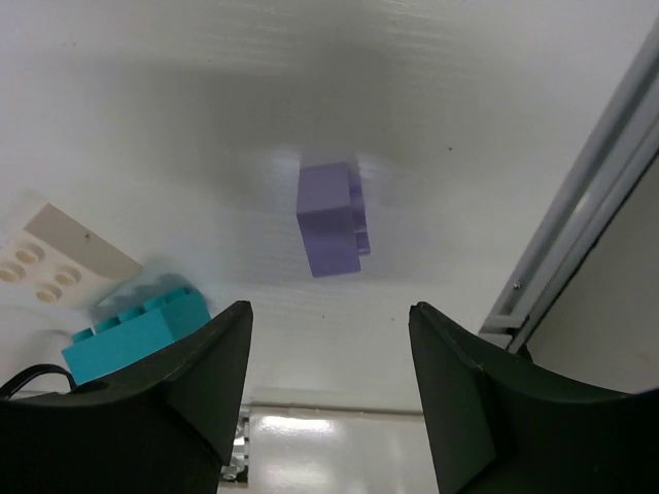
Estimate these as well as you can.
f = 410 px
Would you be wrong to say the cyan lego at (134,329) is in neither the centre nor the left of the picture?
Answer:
Yes.
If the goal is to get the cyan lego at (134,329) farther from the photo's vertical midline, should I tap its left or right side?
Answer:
Right.
